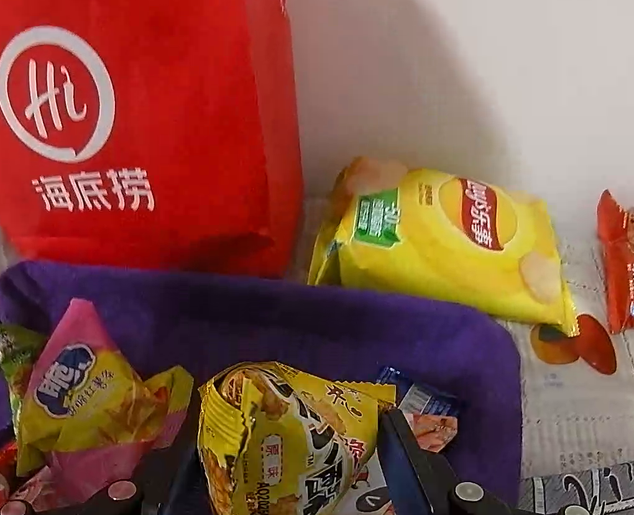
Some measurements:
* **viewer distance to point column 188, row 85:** 147 millimeters.
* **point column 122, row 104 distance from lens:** 156 millimeters.
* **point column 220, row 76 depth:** 143 millimeters.
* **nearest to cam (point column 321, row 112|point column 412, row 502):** Point column 412, row 502.
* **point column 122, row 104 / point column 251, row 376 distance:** 145 millimeters.
